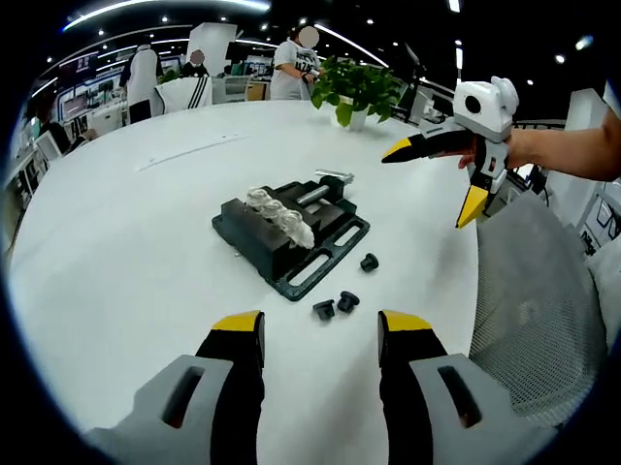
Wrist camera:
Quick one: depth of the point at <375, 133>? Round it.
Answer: 81 cm
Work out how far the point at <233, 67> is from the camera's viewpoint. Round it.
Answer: 295 cm
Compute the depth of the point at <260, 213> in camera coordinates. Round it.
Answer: 19 cm
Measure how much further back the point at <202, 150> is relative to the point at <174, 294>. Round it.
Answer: 23 cm
